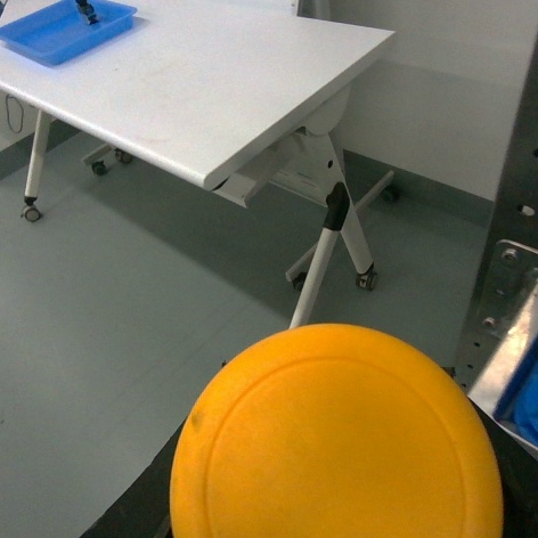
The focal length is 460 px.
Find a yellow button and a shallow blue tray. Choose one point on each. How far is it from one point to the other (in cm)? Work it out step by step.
Yellow button: at (333, 446), depth ~ 6.3 cm
Shallow blue tray: at (65, 27), depth ~ 111.9 cm
Offset across the image ~ 85.7 cm
Depth offset = 111.9 - 6.3 = 105.6 cm
Total distance = sqrt(offset across the image**2 + depth offset**2) = sqrt(85.7**2 + 105.6**2) = 136.0 cm
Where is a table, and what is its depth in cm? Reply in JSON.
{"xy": [192, 91], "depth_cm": 78.0}
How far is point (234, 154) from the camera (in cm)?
63.9
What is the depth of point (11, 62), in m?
1.023
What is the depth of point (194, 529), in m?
0.060
